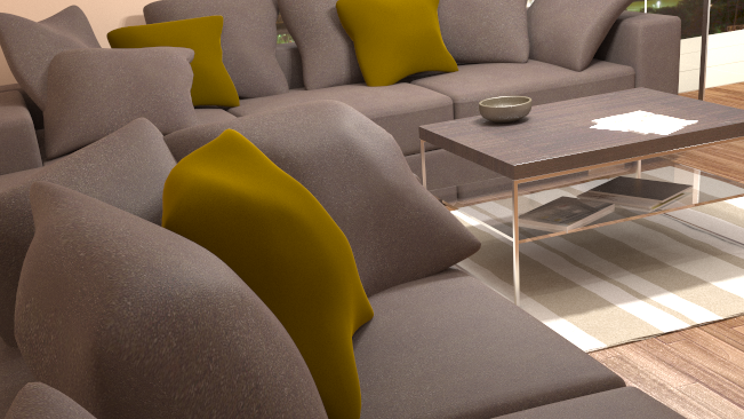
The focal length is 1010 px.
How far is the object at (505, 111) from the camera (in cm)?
428.6
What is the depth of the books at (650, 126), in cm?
399.0
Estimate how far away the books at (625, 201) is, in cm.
411.9
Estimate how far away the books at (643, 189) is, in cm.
414.8
